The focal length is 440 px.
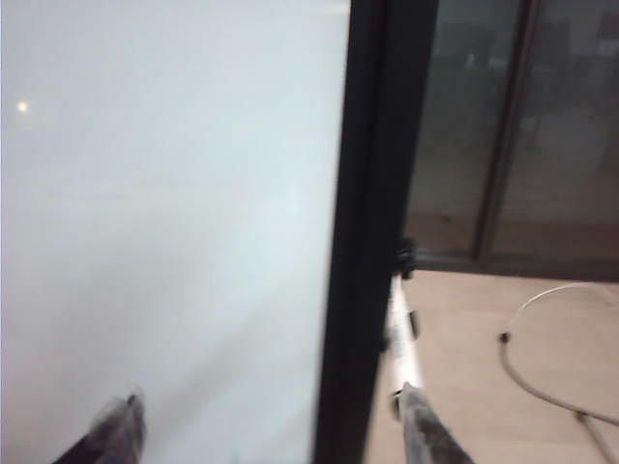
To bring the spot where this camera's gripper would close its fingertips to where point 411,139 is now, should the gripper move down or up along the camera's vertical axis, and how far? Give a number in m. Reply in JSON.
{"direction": "up", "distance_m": 0.080}

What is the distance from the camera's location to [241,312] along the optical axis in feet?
0.892

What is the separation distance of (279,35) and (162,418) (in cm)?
26.6

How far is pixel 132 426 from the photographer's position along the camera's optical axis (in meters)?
0.087

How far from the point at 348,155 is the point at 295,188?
0.034 metres

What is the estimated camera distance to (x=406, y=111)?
0.204 m

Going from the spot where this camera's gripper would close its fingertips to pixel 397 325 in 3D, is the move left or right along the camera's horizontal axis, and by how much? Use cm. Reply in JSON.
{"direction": "right", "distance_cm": 5.9}

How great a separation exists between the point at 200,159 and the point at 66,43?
0.083 metres

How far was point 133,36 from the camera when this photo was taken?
0.690 feet

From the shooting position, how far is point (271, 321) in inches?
10.74

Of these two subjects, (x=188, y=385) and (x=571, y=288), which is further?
(x=571, y=288)

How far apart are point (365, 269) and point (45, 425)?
0.275m

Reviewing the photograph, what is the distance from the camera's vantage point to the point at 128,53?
0.214m

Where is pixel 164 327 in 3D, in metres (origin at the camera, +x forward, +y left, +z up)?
(0.281, 0.096, -0.062)

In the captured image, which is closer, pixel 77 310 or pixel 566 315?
pixel 77 310

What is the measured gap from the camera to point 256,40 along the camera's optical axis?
208 millimetres

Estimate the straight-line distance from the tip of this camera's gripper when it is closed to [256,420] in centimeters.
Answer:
23.5

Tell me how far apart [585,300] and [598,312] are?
0.345ft

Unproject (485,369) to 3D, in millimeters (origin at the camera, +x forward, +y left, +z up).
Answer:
(1597, -615, -503)

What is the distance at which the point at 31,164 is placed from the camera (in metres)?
0.242

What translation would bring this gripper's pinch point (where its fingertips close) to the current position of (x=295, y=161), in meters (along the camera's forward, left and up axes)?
(0.135, 0.001, 0.073)

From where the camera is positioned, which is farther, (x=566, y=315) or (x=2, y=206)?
(x=566, y=315)

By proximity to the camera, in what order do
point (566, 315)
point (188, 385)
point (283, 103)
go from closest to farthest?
point (283, 103), point (188, 385), point (566, 315)

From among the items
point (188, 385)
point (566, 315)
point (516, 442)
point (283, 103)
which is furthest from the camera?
point (566, 315)

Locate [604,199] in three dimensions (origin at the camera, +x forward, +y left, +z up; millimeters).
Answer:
(1991, -1307, 140)

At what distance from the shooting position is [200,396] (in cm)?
30.3

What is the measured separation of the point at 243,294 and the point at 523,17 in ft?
5.995
